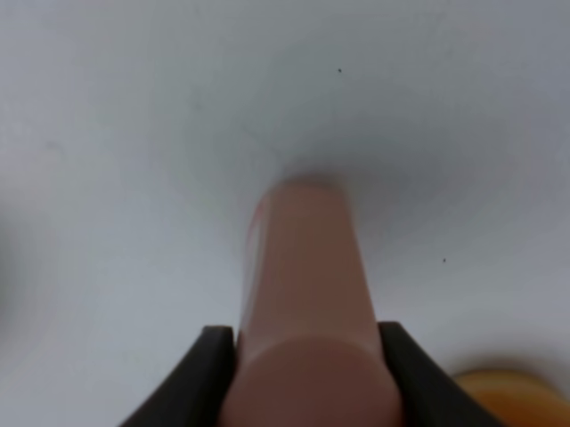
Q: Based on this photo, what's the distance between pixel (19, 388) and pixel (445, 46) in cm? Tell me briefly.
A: Straight line: 18.8 centimeters.
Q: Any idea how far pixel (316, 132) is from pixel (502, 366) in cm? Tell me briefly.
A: Best guess: 10.6 centimeters.
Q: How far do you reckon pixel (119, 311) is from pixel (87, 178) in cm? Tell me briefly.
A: Estimated: 4.8 centimeters.
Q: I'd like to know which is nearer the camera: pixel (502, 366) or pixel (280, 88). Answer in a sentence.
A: Pixel (280, 88) is closest.
